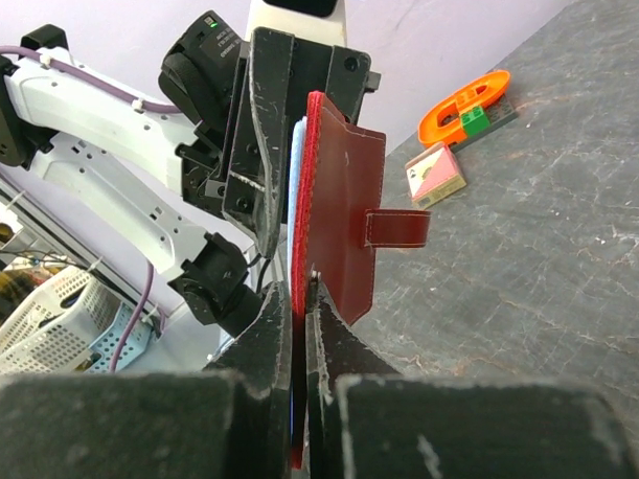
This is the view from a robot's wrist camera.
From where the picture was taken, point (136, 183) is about 0.499 meters away.
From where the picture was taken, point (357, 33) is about 0.763 meters away.
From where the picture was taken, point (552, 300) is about 0.352 meters away.
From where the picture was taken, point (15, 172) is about 0.754 meters away.
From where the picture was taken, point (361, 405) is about 0.033 meters away.
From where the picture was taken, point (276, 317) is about 0.109 meters away.
